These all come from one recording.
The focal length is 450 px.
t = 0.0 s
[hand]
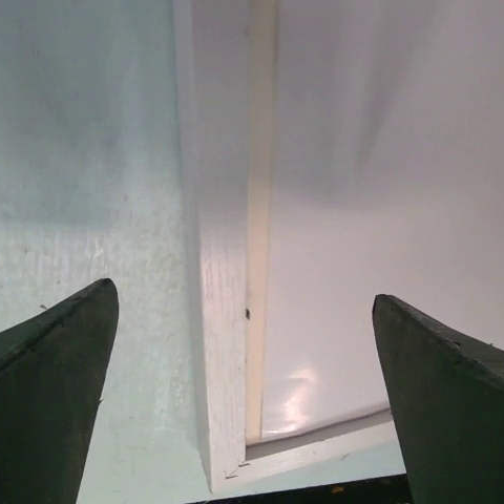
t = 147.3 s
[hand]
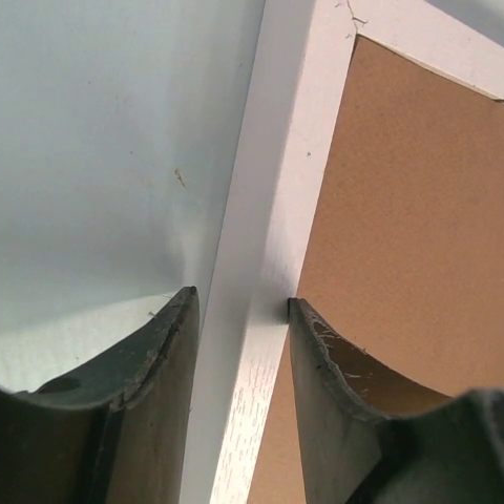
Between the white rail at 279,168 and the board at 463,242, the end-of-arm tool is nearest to the white rail.
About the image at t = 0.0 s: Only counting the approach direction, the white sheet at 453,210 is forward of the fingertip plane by 2.7 inches.
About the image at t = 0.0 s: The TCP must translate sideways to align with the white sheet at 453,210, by 3.9 inches right.
